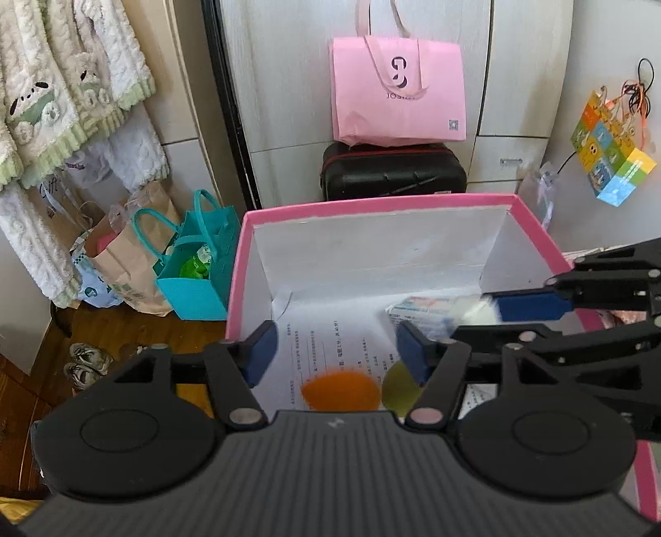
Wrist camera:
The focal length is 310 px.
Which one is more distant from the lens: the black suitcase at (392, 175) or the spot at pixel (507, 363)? black suitcase at (392, 175)
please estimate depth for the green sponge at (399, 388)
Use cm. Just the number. 18.9
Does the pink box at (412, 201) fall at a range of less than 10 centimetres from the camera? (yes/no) No
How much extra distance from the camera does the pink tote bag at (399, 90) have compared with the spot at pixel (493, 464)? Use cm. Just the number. 58.8
